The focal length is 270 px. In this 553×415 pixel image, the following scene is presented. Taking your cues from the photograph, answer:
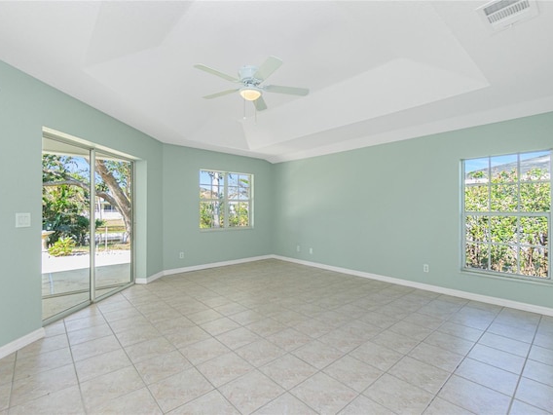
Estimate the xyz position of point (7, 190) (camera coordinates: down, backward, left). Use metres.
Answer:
(-0.16, -2.57, 2.48)

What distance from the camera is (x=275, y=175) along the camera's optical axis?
7.34 meters

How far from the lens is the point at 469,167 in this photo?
414cm

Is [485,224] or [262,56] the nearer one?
[262,56]

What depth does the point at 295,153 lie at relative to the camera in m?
6.41

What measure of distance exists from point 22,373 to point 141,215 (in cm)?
296

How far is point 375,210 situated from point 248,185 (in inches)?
128

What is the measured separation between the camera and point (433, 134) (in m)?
4.38

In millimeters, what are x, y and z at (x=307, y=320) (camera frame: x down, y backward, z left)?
(1361, -3291, -375)

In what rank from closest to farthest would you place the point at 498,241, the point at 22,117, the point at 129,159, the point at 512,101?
the point at 22,117 < the point at 512,101 < the point at 498,241 < the point at 129,159

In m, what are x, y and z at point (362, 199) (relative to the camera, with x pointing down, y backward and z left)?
(-0.17, -5.37, -1.72)

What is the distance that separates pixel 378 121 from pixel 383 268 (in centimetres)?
266

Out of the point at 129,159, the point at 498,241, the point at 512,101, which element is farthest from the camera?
the point at 129,159

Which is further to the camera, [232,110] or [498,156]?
[232,110]

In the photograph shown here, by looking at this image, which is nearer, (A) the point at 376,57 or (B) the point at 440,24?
(B) the point at 440,24

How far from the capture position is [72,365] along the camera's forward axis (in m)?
2.36

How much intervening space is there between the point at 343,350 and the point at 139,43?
11.7 feet

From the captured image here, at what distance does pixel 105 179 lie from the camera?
431 cm

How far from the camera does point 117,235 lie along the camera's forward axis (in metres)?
4.56

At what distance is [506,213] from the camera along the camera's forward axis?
383 centimetres

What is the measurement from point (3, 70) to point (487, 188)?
590cm

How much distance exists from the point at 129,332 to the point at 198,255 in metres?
2.97

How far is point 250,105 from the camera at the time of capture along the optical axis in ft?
15.3
